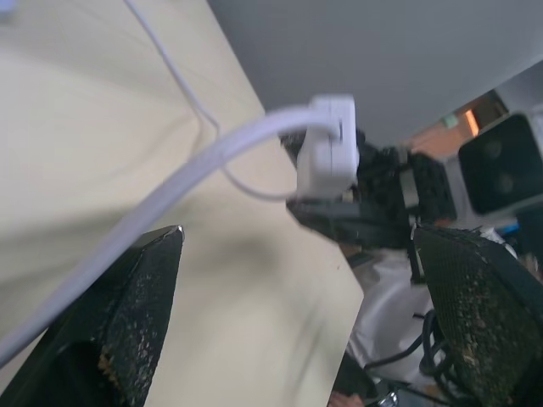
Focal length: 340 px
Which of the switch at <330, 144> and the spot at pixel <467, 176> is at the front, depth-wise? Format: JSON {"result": "switch at <330, 144>"}
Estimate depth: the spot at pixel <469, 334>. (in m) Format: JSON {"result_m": 0.073}
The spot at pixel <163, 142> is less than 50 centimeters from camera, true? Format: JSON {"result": true}
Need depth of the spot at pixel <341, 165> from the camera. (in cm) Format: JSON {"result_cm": 9.6}
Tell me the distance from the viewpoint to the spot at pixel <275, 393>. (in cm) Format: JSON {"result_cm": 24.8}
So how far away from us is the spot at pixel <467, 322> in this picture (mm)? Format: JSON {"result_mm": 73}
